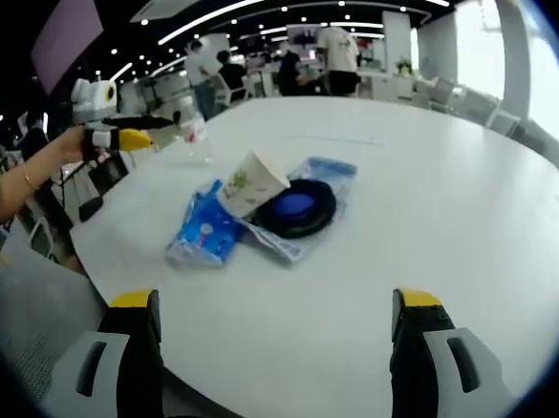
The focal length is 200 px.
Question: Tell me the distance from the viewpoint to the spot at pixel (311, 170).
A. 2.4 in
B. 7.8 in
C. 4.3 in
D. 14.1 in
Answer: D.

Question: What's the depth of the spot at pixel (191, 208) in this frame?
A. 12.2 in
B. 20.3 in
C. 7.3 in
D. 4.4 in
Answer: A.

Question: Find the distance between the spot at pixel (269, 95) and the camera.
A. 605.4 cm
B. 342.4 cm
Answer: B.

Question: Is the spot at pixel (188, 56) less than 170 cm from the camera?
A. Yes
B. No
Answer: B.

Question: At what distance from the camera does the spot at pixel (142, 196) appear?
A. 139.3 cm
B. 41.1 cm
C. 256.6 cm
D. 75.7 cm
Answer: B.

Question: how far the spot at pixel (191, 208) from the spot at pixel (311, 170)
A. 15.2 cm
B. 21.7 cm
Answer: B.

